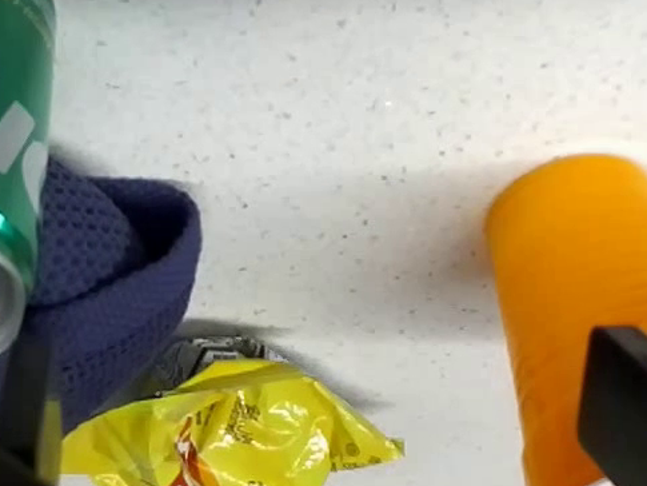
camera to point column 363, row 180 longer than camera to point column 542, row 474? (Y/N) Y
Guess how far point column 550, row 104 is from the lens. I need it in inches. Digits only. 13.1
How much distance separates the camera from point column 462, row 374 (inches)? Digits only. 17.8
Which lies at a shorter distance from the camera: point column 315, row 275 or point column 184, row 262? point column 184, row 262
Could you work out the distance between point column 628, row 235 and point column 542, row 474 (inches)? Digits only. 3.2
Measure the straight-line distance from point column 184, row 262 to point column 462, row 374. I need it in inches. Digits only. 7.3
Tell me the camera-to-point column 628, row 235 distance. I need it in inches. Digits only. 12.9
